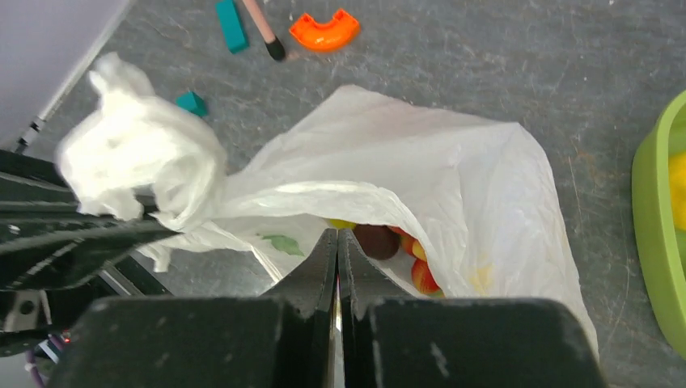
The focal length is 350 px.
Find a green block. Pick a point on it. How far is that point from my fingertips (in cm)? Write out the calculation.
Where the fingertips would meet: pixel (338, 235), depth ~ 14.9 cm
Green block: pixel (189, 101), depth ~ 44.1 cm
Ahead = object depth - fingertip depth = 44.1 - 14.9 = 29.2 cm
Right of the fingertips ~ -19.1 cm
Down from the fingertips ~ -13.6 cm
Total distance = sqrt(ahead**2 + right**2 + down**2) = sqrt(29.2**2 + (-19.1)**2 + (-13.6)**2) = 37.4 cm
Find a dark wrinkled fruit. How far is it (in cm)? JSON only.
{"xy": [382, 246], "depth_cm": 35.7}
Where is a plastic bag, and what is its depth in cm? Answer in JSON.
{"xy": [482, 182], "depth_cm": 25.5}
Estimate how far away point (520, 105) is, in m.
0.393
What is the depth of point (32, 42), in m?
0.508
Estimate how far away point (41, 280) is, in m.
0.150
